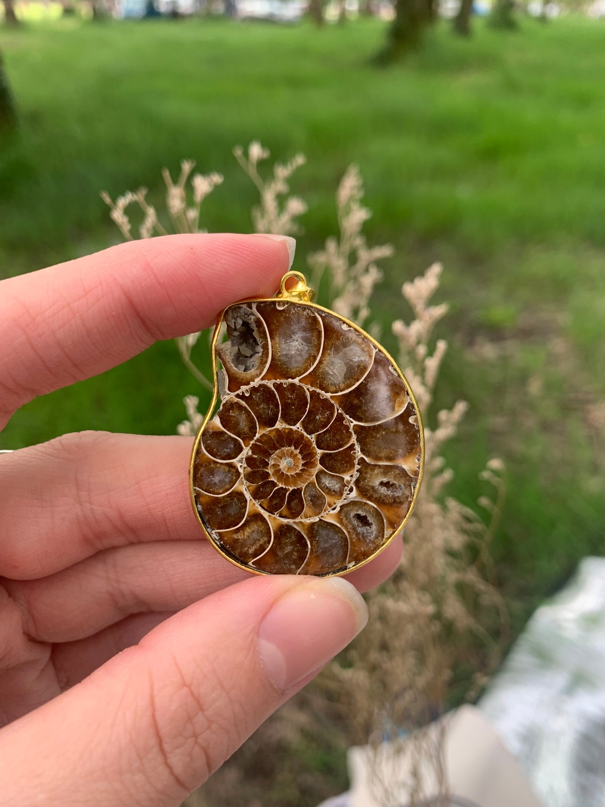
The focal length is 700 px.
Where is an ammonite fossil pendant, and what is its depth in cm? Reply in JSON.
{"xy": [303, 439], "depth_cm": 9.7}
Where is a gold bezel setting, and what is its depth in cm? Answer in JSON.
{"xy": [305, 300], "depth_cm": 9.8}
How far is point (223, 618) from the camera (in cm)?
8.1
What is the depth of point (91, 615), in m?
0.107
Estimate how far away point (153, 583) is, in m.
0.107
